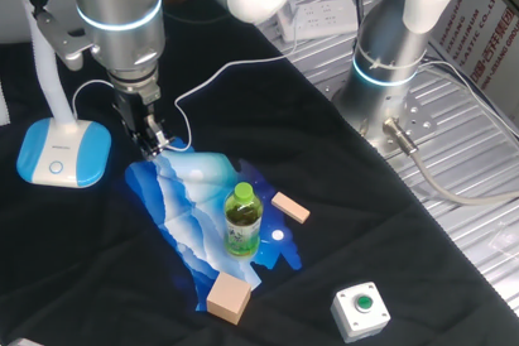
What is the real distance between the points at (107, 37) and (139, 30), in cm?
3.9
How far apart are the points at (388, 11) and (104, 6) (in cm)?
51.6
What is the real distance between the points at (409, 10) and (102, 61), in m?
0.499
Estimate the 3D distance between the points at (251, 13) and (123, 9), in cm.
14.7
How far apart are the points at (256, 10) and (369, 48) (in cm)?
45.8
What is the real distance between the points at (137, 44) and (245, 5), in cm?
15.6
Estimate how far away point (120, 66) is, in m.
0.738
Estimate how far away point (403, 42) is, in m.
0.996
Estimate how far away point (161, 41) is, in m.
0.747
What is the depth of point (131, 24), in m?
0.687
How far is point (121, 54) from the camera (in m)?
0.721
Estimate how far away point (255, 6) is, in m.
0.638
